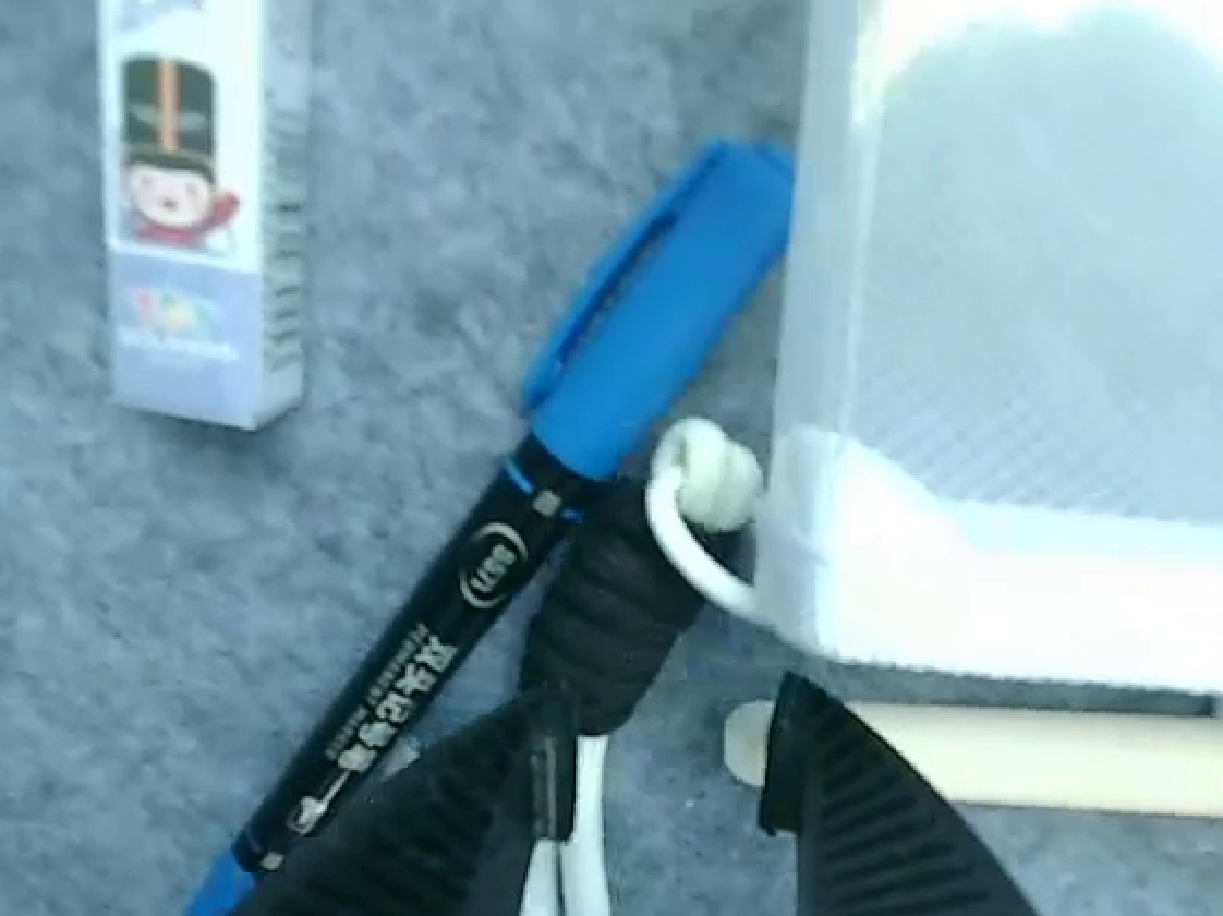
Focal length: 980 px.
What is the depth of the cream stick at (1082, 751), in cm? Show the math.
Physical size ≈ 1.2 cm
Endpoints: (1079, 808), (1085, 714)
Apparent size = √((1085 - 1079)² + (808 - 714)²) = 94 px
Distance = focal length × physical size / apparent size = 980 × 1.2 / 94 = 12.5 cm
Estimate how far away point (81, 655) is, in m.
0.135
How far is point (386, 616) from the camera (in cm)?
13.1
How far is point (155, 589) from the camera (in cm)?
13.1
